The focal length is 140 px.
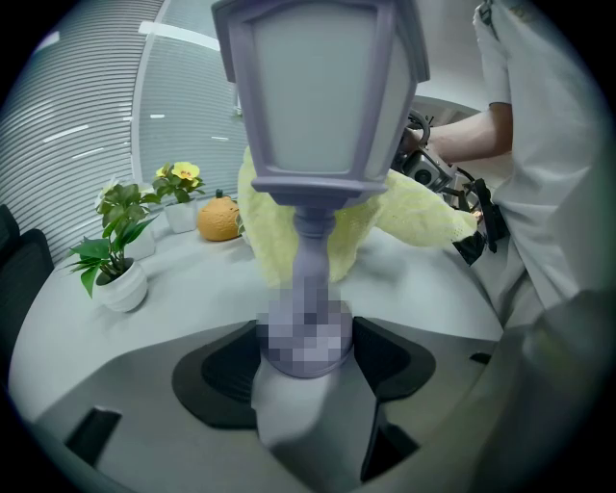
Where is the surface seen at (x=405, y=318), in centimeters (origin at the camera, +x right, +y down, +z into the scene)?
(9.7, 7.0, 11.9)

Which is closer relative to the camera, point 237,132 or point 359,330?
point 359,330

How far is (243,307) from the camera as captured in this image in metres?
0.127

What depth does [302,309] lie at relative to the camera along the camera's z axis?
0.273 feet

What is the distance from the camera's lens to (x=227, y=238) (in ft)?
0.806

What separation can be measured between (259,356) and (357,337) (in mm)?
69

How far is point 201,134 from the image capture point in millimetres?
524

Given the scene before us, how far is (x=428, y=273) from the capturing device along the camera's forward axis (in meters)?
0.181

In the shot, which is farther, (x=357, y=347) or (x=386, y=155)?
(x=357, y=347)

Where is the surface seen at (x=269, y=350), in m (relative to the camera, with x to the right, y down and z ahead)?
(-0.029, 0.078, 0.094)

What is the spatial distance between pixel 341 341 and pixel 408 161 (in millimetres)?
185

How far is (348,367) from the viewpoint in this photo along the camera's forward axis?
0.084 meters

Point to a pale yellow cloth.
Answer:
(403, 208)

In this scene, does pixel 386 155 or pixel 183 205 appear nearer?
pixel 386 155

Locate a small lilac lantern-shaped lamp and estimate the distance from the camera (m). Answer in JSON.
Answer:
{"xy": [318, 116], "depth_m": 0.026}

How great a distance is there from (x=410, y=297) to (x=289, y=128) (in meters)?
0.189

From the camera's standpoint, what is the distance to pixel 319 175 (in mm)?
37

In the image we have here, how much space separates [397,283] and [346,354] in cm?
12.3

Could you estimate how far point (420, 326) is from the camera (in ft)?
0.357
